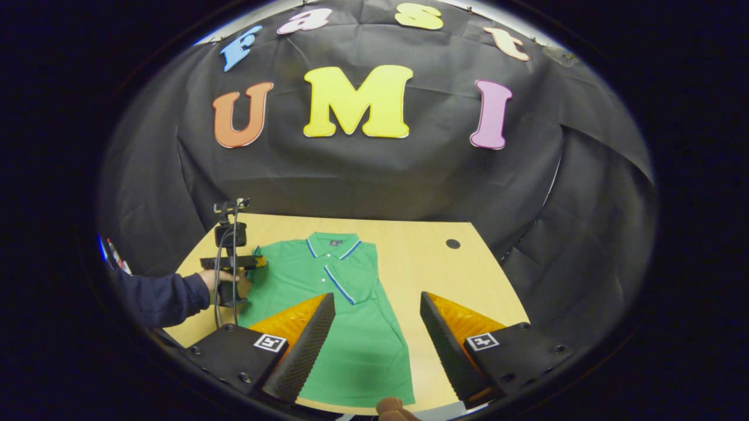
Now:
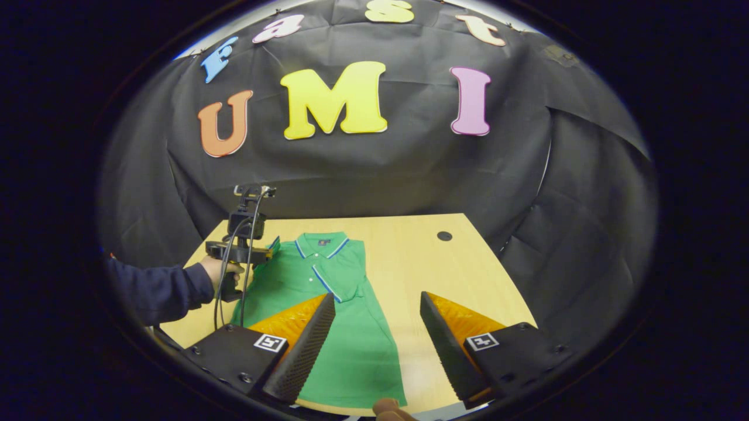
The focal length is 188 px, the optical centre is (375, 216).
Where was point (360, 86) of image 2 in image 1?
[386, 90]
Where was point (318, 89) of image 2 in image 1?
[343, 89]
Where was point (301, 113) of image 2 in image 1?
[323, 111]
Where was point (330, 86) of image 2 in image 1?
[355, 87]
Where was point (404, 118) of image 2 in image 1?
[425, 126]
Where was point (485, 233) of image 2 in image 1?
[490, 243]
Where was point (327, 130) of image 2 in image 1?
[349, 130]
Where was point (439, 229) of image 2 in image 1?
[448, 237]
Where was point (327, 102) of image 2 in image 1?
[351, 102]
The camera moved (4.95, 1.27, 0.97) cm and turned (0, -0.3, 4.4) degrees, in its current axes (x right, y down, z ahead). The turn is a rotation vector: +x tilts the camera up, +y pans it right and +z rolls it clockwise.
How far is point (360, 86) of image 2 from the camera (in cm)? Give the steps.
In image 1: (386, 90)
Lens distortion: too large to triangulate
Estimated depth ≈ 47.1 cm
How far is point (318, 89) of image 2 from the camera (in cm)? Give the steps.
In image 1: (343, 89)
Lens distortion: too large to triangulate
Estimated depth ≈ 46.7 cm
